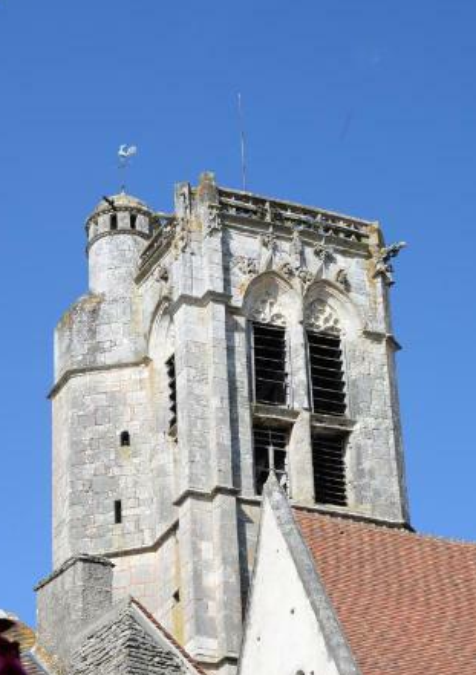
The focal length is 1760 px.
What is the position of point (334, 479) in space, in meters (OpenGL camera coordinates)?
(2.46, -3.63, -45.04)

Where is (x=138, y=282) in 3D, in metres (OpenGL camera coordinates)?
(-2.73, 1.51, -48.45)

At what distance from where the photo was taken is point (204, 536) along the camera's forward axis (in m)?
41.5

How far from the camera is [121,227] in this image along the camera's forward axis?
50.2 metres

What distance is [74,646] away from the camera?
15410mm

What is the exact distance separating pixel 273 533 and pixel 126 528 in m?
20.6

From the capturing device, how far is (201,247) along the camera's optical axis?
151 feet

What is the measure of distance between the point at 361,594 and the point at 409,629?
84 cm

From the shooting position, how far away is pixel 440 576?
23.6 m

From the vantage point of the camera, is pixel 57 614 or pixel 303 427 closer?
pixel 57 614

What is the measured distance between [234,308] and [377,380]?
4.47 m

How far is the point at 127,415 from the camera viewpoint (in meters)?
46.0

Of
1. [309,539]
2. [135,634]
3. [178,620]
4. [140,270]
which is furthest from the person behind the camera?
[140,270]

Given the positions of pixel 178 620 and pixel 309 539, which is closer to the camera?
pixel 309 539

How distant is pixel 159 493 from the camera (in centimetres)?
4406

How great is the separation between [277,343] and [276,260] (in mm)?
2331

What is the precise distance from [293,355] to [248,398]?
86.5 inches

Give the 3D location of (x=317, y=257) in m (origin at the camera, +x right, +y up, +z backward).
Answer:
(2.13, 2.14, -47.72)

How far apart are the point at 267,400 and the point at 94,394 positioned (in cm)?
467

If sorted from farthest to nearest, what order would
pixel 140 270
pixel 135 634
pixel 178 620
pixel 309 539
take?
pixel 140 270
pixel 178 620
pixel 309 539
pixel 135 634

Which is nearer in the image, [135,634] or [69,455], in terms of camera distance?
[135,634]

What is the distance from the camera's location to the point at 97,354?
47168 mm

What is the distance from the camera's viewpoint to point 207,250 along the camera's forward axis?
151 feet
